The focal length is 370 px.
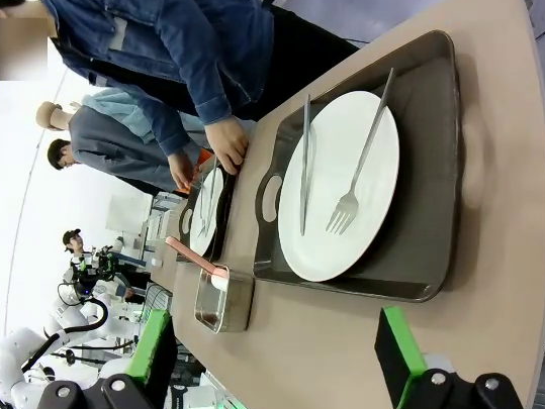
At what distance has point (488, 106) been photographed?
30.2 cm

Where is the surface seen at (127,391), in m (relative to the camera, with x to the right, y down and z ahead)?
(-0.040, 0.051, 0.087)

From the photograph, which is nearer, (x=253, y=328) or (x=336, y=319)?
(x=336, y=319)

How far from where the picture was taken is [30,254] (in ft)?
11.792

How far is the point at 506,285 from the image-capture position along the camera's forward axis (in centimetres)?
24.9

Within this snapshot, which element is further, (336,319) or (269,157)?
(269,157)

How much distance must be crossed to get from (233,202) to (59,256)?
12.425 ft

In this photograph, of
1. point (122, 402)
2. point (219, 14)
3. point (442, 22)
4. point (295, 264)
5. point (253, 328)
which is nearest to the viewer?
point (122, 402)

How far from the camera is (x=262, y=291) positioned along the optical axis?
24.77 inches

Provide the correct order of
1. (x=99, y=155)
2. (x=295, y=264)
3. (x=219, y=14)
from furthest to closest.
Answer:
(x=99, y=155) > (x=219, y=14) > (x=295, y=264)

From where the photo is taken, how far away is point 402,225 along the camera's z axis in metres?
0.367

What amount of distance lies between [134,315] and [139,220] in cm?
169.8

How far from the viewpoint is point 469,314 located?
10.73 inches

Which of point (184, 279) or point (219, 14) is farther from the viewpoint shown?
point (184, 279)

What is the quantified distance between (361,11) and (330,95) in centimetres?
203.9

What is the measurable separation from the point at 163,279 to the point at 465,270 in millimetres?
2433

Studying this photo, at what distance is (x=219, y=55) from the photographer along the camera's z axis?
2.455 feet

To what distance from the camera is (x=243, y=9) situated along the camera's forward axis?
0.755 meters

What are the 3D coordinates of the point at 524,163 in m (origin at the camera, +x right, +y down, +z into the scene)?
(0.210, -0.037, 0.257)

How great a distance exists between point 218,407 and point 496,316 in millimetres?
976

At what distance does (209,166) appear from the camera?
1.173 meters

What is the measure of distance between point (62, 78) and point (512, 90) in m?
5.209

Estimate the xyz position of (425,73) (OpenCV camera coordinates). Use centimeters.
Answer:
(17.5, -15.3, 38.2)
